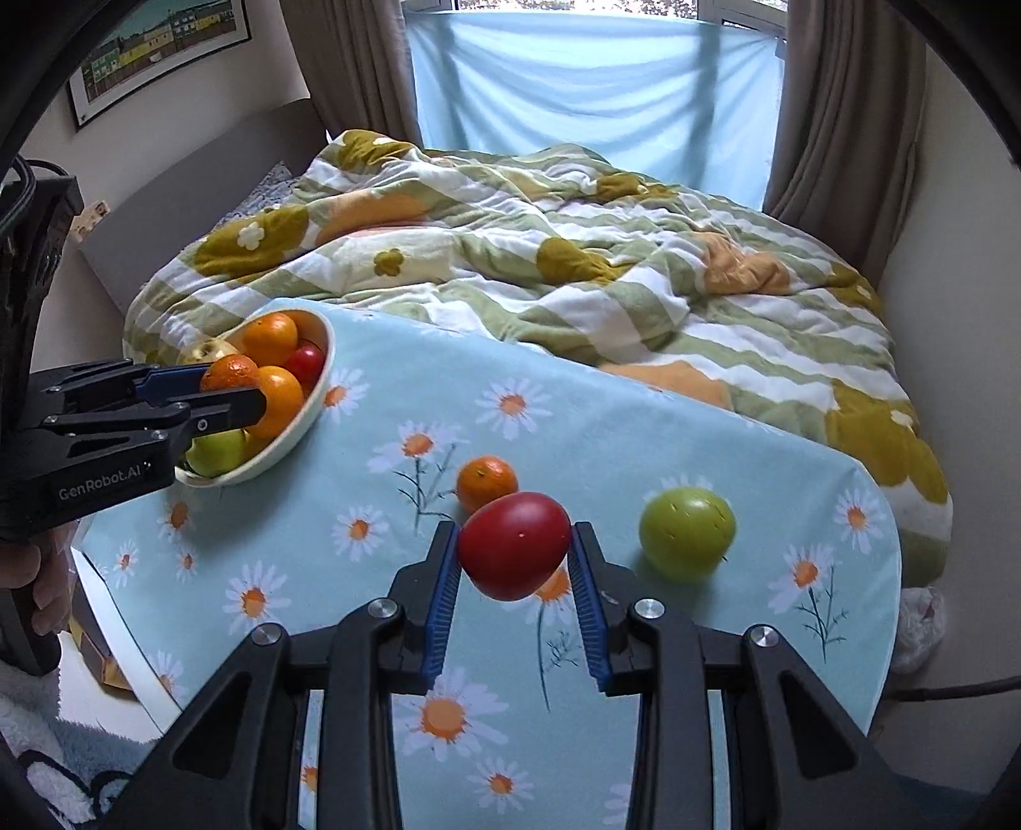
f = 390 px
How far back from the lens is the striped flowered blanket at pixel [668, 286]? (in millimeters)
578mm.
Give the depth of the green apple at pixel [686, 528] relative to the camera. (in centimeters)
18.1cm.
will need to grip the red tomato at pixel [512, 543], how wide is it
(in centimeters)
3.4cm.
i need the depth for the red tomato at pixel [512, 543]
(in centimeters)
10.6cm.
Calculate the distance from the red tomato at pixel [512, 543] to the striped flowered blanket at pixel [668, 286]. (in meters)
0.605m.
